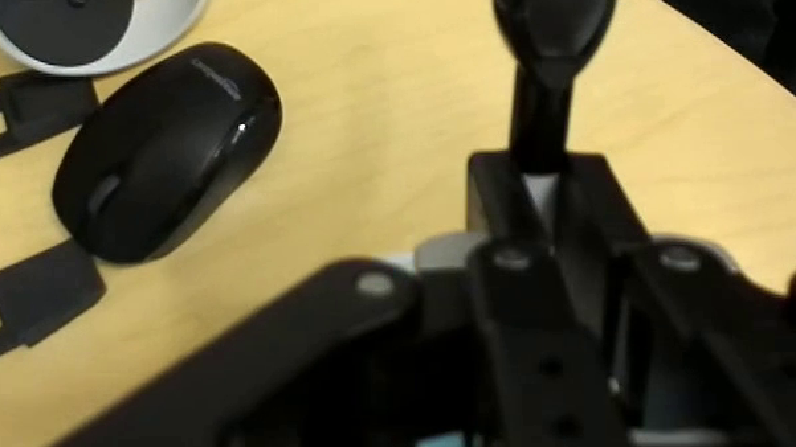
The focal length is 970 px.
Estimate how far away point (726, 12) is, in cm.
119.9
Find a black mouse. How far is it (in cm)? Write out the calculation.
Position in the image: (171, 143)
Edges: (76, 240), (254, 62)
Span in the image = sqrt((254 - 76)**2 + (240 - 62)**2) = 252 px
True span ~ 9.3 cm
Depth = focal length * true span / span in the image = 970 * 9.3 / 252 = 35.8 cm
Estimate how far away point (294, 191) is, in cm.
37.8
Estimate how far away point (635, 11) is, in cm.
40.0
